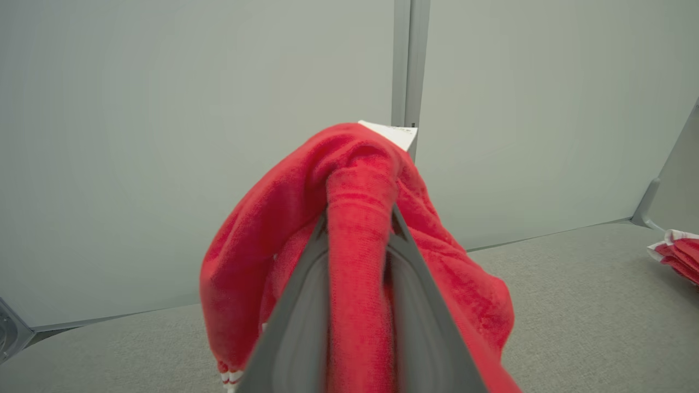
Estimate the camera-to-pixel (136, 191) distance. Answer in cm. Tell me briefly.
Relative to the camera, pixel (136, 191) sits at a depth of 49.1cm.
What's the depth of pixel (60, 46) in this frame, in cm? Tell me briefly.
Pixel (60, 46) appears at a camera distance of 36.3cm.
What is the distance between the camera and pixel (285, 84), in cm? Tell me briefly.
Pixel (285, 84) is at a depth of 47.3cm.
